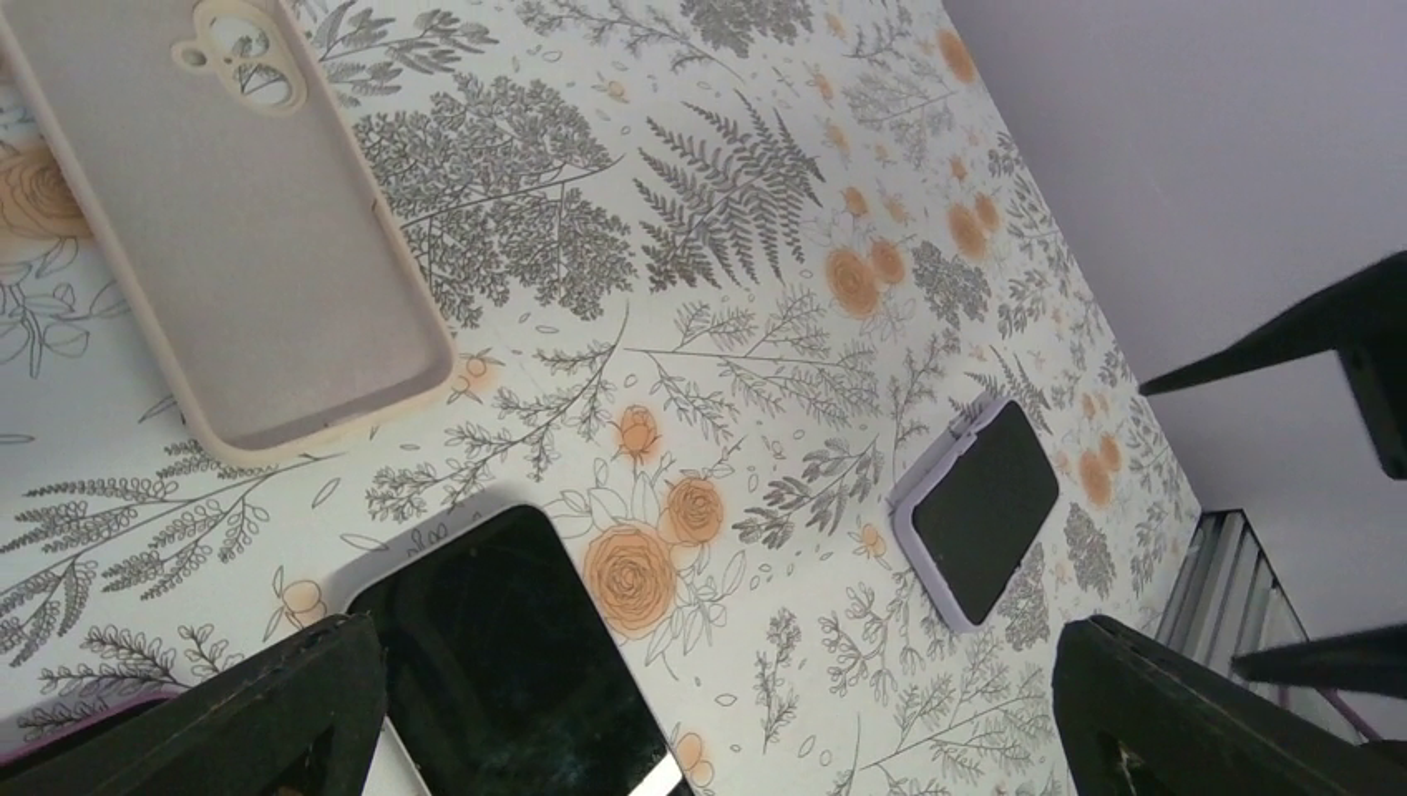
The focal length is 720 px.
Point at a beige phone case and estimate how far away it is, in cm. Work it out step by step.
Pixel: (208, 153)
Edge pixels: (107, 253), (349, 133)
Apparent span = √((349 - 107)² + (253 - 133)²) = 270 px
Actual span ≈ 8.1 cm
Distance from the camera = focal length × actual span / apparent span = 720 × 8.1 / 270 = 21.6 cm
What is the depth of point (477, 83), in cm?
28.5
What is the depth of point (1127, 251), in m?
0.619
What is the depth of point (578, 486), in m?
0.262
